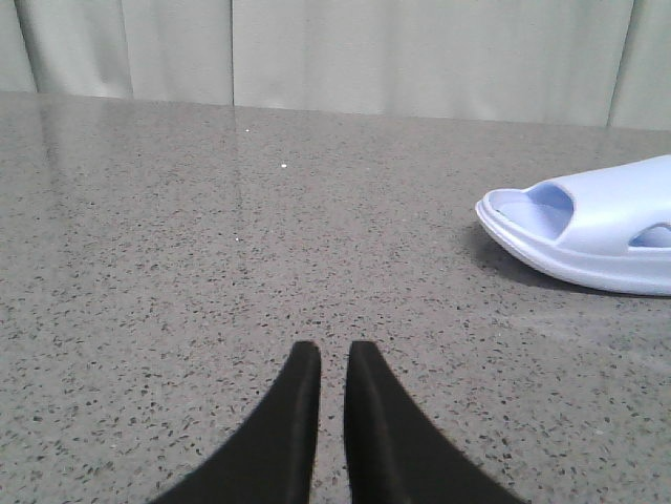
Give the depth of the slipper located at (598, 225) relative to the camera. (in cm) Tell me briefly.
The slipper located at (598, 225) appears at a camera distance of 27.7 centimetres.

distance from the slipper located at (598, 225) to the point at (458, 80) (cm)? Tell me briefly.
The distance from the slipper located at (598, 225) to the point at (458, 80) is 36.0 centimetres.

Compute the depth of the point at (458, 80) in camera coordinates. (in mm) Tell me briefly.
The range from the camera to the point at (458, 80) is 594 millimetres.

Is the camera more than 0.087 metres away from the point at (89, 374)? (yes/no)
yes

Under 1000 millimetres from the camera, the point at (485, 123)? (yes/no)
yes

